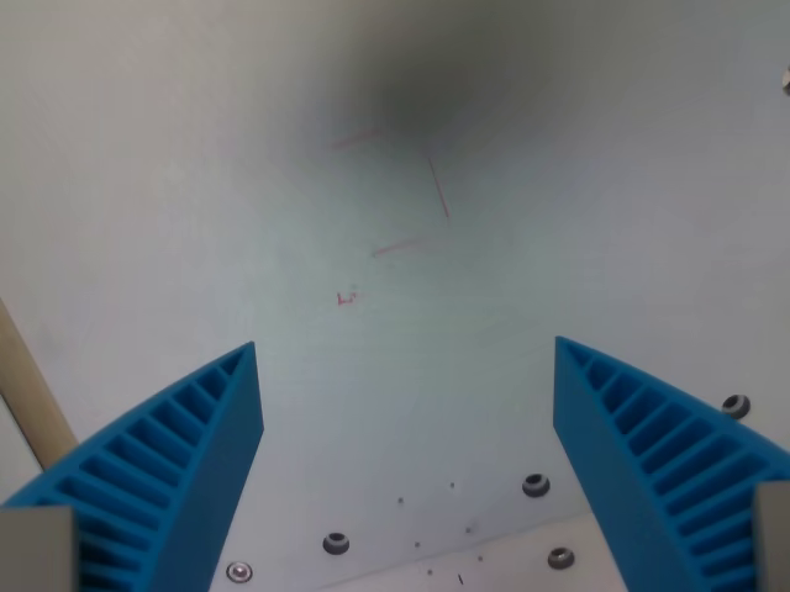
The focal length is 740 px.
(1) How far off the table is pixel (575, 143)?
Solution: About 0 inches
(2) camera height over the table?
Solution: About 16 inches
